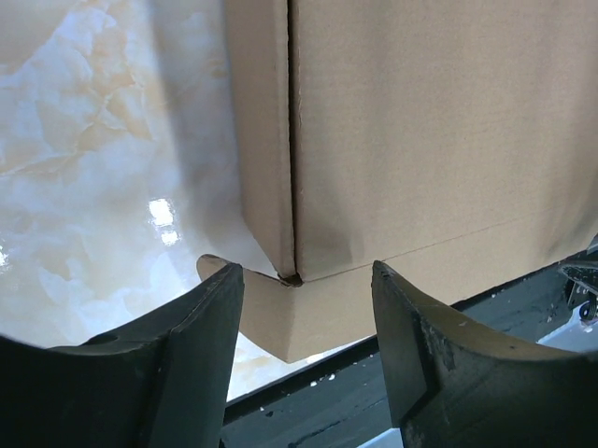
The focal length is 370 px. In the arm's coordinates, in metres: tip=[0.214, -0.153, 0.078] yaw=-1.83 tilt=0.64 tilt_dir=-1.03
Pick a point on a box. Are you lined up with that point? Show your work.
Box: pixel (418, 135)
Where the gripper would land if it went straight down: (306, 271)
Gap right in the image: about 0.051 m
Gap up in the image: about 0.051 m
Image right, in the arm's axes = (cos(yaw), sin(yaw)) = (cos(-1.83), sin(-1.83)) = (-0.256, -0.967)
Image up, in the arm's axes = (-sin(yaw), cos(yaw)) = (0.967, -0.256)
Move = gap right * image right + gap up * image up = 0.051 * (-0.256, -0.967) + 0.051 * (0.967, -0.256) = (0.036, -0.062) m
Target = tip + move = (0.214, -0.153) + (0.036, -0.062) = (0.250, -0.215) m
Length of the move = sqrt(0.036^2 + (-0.062)^2) = 0.072 m
Lined up (within 0.02 m)? 0.072 >= 0.02, so no
